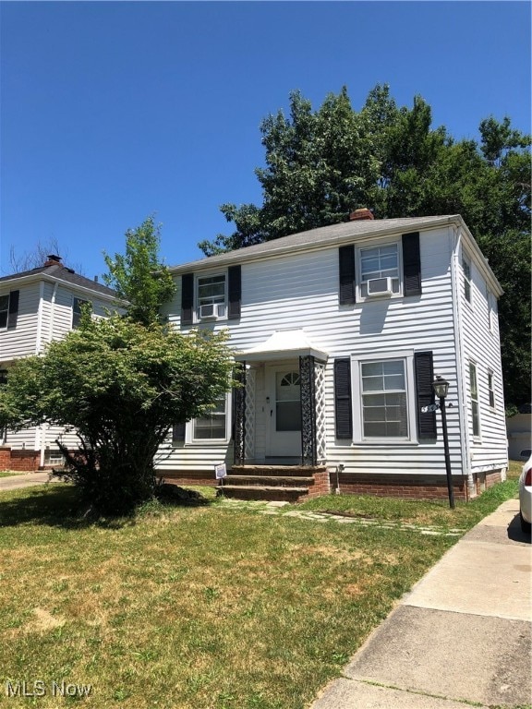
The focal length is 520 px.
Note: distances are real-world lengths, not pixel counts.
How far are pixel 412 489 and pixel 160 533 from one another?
5.61 meters

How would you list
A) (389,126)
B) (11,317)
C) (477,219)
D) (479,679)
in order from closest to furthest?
(479,679) < (11,317) < (477,219) < (389,126)

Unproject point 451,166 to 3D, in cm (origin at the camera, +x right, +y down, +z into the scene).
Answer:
(780, -792, 2208)

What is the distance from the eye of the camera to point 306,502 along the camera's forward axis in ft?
31.3

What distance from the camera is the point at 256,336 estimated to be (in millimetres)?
12680

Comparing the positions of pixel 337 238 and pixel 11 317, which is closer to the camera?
pixel 337 238

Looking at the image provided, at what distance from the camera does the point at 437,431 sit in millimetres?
10352

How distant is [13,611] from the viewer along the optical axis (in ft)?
13.9

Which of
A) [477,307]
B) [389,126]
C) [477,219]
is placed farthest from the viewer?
[389,126]

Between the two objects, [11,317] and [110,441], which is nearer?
[110,441]

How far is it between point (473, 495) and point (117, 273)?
35.7 ft

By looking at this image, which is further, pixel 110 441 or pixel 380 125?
pixel 380 125

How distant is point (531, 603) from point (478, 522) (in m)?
3.68

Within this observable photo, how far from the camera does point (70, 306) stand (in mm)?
18625

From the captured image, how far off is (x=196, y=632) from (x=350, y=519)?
460 cm

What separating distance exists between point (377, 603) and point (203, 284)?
1045 cm

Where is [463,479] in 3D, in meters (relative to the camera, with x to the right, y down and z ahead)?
(3.76, 2.39, 9.99)

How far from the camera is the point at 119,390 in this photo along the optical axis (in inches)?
306

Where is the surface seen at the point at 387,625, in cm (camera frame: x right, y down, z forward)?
(92, 204, 395)

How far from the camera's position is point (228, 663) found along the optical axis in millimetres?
3320

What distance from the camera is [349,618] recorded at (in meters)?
4.05

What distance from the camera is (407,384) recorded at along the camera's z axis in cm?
1073

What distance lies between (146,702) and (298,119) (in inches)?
1070
